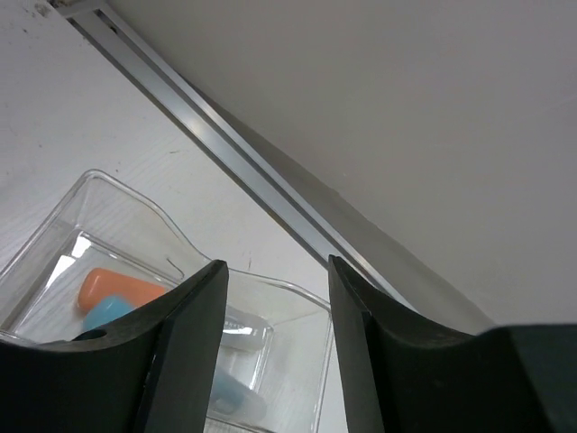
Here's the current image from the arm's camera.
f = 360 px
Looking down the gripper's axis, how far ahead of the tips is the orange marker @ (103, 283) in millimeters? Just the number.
15
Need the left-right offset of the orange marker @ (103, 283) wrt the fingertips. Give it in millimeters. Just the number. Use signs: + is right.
-95
